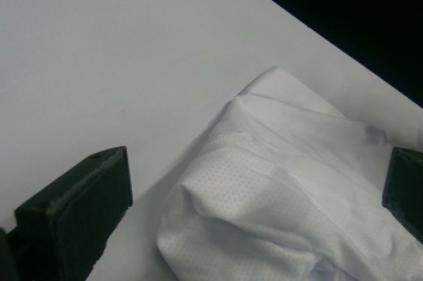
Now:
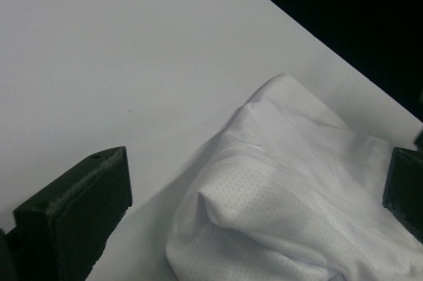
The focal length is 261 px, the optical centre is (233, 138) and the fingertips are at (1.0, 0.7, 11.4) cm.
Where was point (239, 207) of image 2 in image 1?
[221, 197]
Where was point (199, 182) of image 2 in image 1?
[184, 175]
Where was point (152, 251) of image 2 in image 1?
[146, 244]
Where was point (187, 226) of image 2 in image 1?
[174, 217]
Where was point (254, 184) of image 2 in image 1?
[237, 175]
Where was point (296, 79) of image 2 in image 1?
[288, 71]
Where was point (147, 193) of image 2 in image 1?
[140, 188]
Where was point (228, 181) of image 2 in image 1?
[210, 173]
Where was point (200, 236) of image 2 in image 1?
[189, 226]
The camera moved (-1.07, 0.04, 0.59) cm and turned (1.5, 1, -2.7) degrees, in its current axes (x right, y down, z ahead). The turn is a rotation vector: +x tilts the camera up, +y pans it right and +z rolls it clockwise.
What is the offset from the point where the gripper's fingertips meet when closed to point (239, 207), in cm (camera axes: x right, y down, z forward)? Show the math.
Match in image 1: (221, 197)
Lens distortion: small
Without the rotation = (221, 197) rotated by (-1.5, -1, 2.7) degrees = (213, 204)
Parallax in x = 213 - 239 = -26 px
Pixels from centre = 213 - 233 = -20 px
Depth = (focal length * move right - pixels from centre * move ahead) / parallax = (261 * (-1.07) - (-20) * 0.59) / (-26) = (-279.27 - (-11.8)) / (-26) = -267.47 / (-26) = 10.3 cm
Right of the camera = (x - centre x) * depth / focal length = (239 - 233) * 10.3 / 261 = 0.2 cm
Down from the camera = (y - centre y) * depth / focal length = (207 - 138) * 10.3 / 261 = 2.7 cm
Offset = (right, down, depth) - fingertips = (0.2, 2.7, 10.3) - (1.0, 0.7, 11.4) = (-0.8, 2.0, -1.1) cm
Between the fingers? maybe
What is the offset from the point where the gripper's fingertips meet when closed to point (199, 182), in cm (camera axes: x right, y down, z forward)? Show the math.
Match in image 1: (184, 175)
Lens distortion: small
Without the rotation = (184, 175) rotated by (-1.5, -1, 2.7) degrees = (177, 180)
Parallax in x = 177 - 199 = -22 px
Pixels from centre = 177 - 233 = -56 px
Depth = (focal length * move right - pixels from centre * move ahead) / parallax = (261 * (-1.07) - (-56) * 0.59) / (-22) = (-279.27 - (-33.04)) / (-22) = -246.23 / (-22) = 11.2 cm
Right of the camera = (x - centre x) * depth / focal length = (199 - 233) * 11.2 / 261 = -1.5 cm
Down from the camera = (y - centre y) * depth / focal length = (182 - 138) * 11.2 / 261 = 1.9 cm
Offset = (right, down, depth) - fingertips = (-1.5, 1.9, 11.2) - (1.0, 0.7, 11.4) = (-2.5, 1.2, -0.2) cm
Between the fingers? maybe
